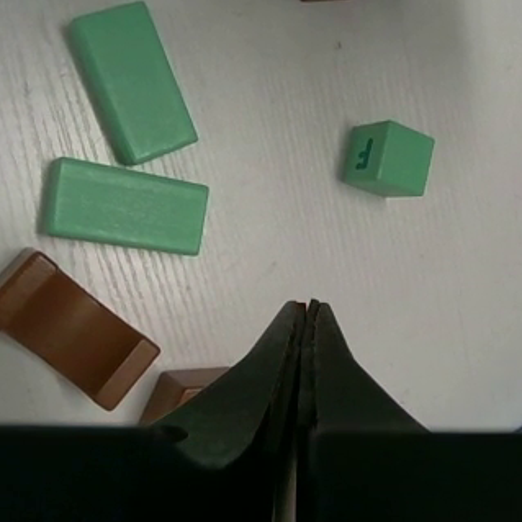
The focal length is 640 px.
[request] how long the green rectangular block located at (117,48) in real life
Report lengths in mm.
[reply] 58 mm
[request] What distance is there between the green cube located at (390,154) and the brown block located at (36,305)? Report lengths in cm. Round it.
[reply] 16 cm
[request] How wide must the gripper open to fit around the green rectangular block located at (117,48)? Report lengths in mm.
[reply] 33 mm
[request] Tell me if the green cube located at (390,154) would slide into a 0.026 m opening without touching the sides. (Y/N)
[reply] N
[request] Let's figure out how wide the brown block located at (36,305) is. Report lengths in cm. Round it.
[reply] 3 cm
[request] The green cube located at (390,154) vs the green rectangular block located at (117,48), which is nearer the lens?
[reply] The green rectangular block
